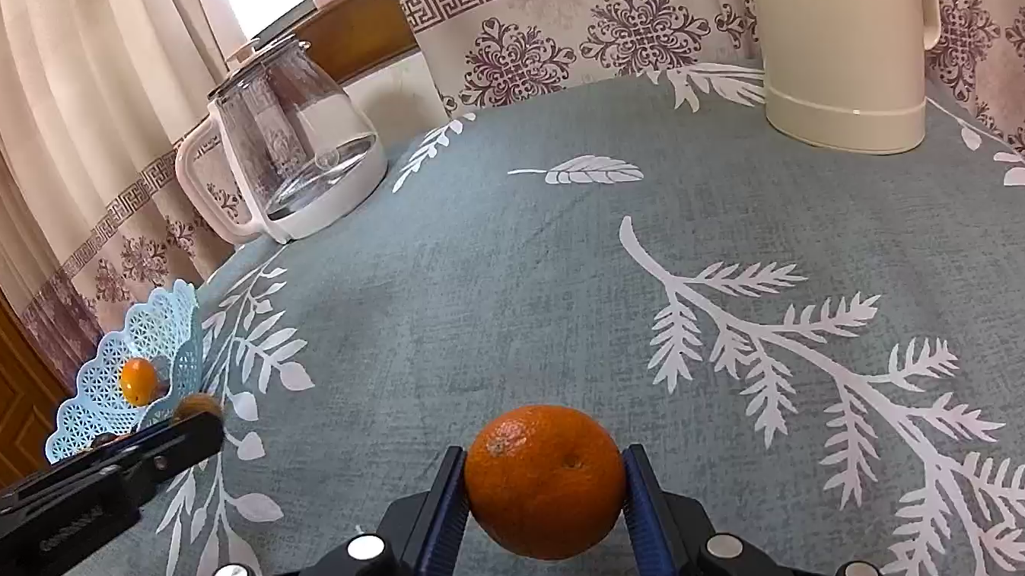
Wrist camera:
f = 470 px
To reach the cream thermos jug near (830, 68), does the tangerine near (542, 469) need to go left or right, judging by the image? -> Right.
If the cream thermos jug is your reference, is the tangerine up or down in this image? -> Down.
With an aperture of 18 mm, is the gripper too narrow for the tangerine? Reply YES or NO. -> YES.
